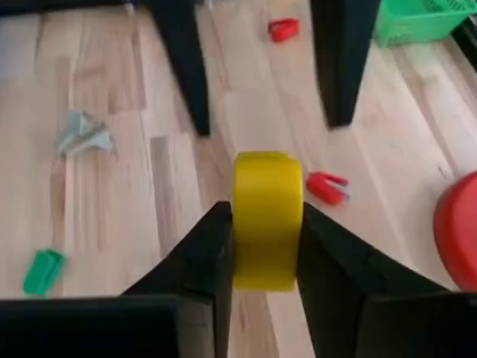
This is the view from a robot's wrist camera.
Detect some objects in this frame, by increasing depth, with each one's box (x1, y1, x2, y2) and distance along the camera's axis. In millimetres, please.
- green plastic block: [24, 249, 65, 296]; 314 mm
- red plastic clip: [306, 172, 349, 205]; 359 mm
- red plastic clip: [268, 18, 299, 42]; 465 mm

